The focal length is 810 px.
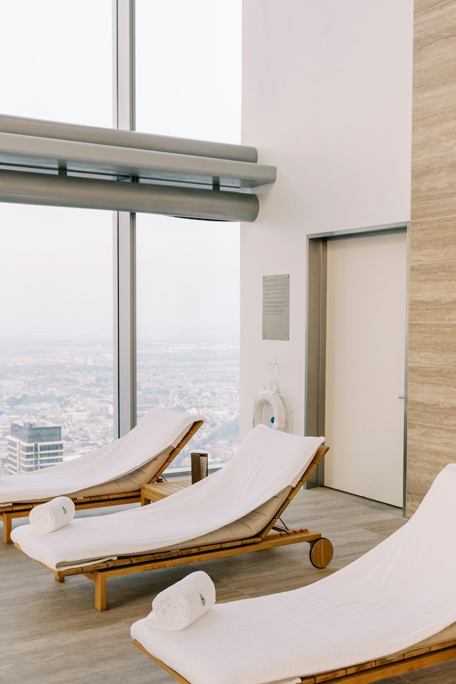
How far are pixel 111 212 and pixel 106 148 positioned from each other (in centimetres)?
117

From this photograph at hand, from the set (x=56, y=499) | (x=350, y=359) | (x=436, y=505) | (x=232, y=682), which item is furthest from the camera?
(x=350, y=359)

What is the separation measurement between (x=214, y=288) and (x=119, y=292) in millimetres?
1013

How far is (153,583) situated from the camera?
4.48m

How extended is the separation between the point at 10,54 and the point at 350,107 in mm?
2965

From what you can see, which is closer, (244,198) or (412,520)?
(412,520)

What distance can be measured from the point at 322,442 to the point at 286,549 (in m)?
0.86

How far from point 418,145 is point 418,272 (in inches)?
35.6

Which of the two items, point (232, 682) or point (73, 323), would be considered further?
point (73, 323)

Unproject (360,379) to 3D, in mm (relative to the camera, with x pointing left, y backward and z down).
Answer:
(-1087, -6628, 311)

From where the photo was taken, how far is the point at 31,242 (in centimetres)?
701

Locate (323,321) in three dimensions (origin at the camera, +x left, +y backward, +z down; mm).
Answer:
(-833, -7040, -176)

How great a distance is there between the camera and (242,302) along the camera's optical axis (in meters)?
7.98

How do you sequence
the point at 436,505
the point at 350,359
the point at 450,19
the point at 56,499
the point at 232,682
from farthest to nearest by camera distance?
1. the point at 350,359
2. the point at 450,19
3. the point at 56,499
4. the point at 436,505
5. the point at 232,682

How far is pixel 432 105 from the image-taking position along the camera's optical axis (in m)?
5.69

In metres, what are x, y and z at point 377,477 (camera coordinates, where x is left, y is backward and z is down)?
(-1.20, -6.47, 1.09)

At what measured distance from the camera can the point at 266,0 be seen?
24.7 ft

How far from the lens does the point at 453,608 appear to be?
10.3 feet

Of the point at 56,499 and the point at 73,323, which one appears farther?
the point at 73,323

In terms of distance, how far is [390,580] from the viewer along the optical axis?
346cm

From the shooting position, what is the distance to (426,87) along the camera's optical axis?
18.8 ft

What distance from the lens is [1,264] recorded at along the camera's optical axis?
6834 millimetres

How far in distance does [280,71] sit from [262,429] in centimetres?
362
